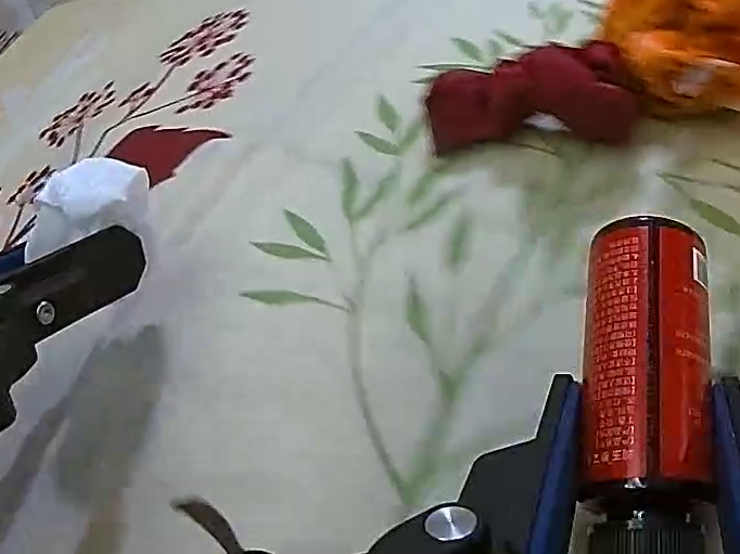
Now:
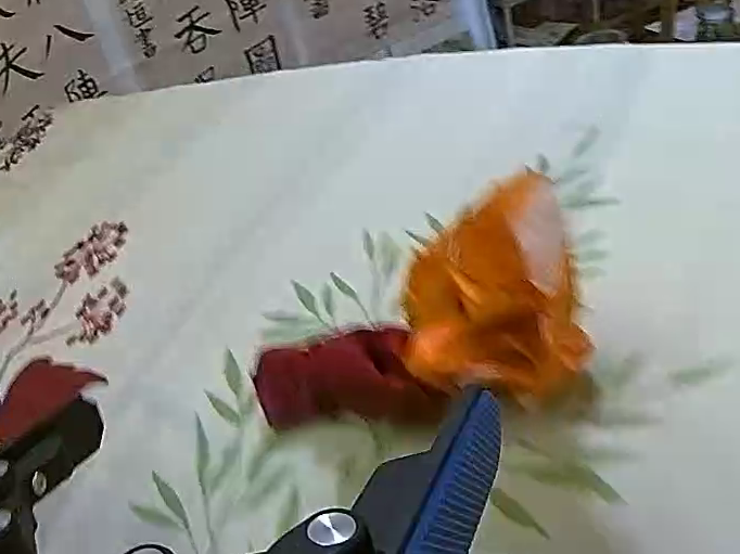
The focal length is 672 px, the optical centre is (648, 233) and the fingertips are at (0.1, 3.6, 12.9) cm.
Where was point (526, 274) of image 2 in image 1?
out of view
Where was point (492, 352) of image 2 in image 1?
[724, 47]
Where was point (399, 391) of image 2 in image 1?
[608, 95]
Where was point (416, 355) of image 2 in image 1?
[637, 53]
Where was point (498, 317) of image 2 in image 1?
[734, 14]
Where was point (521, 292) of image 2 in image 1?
out of view
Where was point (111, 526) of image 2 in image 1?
[225, 266]
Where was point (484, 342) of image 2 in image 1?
[716, 38]
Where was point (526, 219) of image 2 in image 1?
out of view
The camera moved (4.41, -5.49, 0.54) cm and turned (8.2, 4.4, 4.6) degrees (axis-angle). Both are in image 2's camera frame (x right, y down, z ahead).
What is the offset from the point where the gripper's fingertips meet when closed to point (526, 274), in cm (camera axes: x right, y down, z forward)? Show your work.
Same point in image 1: out of view, so can't triangulate
Estimated depth ~ 16.4 cm
Right of the camera = (x - centre x) * depth / focal length = (526 - 648) * 16.4 / 672 = -3.0 cm
Down from the camera = (y - centre y) * depth / focal length = (274 - 233) * 16.4 / 672 = 1.0 cm
Offset = (right, down, depth) - fingertips = (-3.0, 1.0, 16.4) - (0.1, 3.6, 12.9) = (-3.1, -2.6, 3.5) cm
Between the fingers? no
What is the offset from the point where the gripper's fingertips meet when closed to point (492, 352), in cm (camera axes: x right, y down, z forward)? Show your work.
Same point in image 1: (724, 47)
Lens distortion: small
Without the rotation = (724, 47) rotated by (-8.2, -4.4, -4.6) degrees = (660, 145)
Disparity in y = 145 - 352 = -207 px
Pixels from centre = 145 - 233 = -88 px
Depth = (focal length * move down - pixels from centre * move ahead) / disparity = (672 * (-5.49) - (-88) * 0.54) / (-207) = (-3689.28 - (-47.52)) / (-207) = -3641.76 / (-207) = 17.6 cm
Right of the camera = (x - centre x) * depth / focal length = (492 - 648) * 17.6 / 672 = -4.1 cm
Down from the camera = (y - centre y) * depth / focal length = (352 - 233) * 17.6 / 672 = 3.1 cm
Offset = (right, down, depth) - fingertips = (-4.1, 3.1, 17.6) - (0.1, 3.6, 12.9) = (-4.2, -0.5, 4.7) cm
Between the fingers? no
